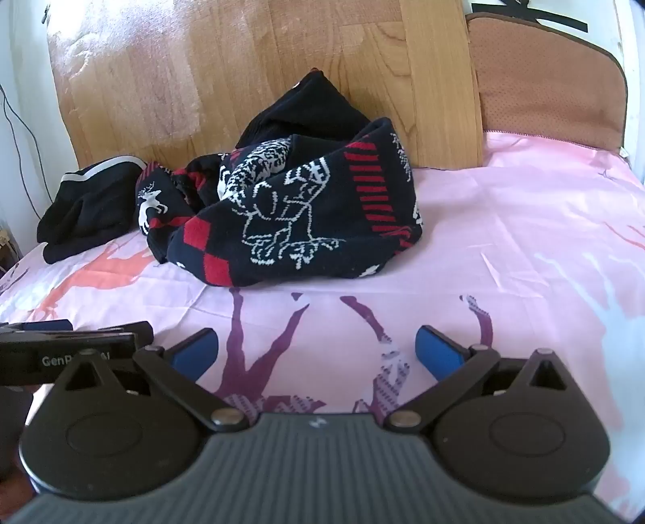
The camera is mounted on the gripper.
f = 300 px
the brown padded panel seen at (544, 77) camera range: 268 millimeters
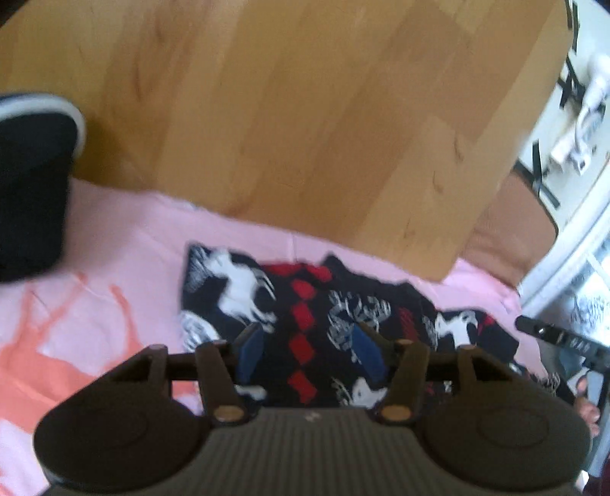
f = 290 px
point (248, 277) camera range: 206 millimeters
